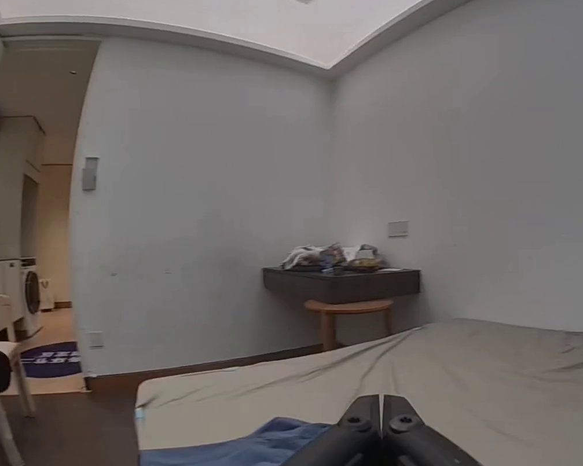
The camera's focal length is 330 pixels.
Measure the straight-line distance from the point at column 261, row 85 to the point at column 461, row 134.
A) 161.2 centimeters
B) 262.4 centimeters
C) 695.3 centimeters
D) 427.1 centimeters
A) 161.2 centimeters
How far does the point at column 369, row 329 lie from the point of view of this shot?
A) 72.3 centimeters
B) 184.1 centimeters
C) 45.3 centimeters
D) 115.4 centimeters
B) 184.1 centimeters
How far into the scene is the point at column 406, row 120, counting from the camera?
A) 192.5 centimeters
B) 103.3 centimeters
A) 192.5 centimeters
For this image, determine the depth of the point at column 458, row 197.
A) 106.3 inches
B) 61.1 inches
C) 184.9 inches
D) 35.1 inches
B) 61.1 inches
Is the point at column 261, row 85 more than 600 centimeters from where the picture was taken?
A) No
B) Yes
A) No
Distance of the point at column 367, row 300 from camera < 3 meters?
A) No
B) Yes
B) Yes
